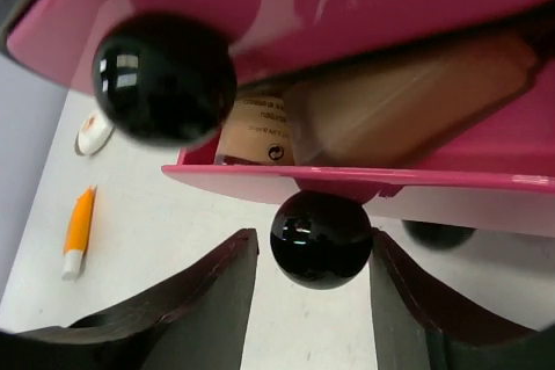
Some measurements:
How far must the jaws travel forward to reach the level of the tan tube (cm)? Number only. 1.4
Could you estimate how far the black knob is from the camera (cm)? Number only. 12.6
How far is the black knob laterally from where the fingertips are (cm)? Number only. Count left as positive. -0.4
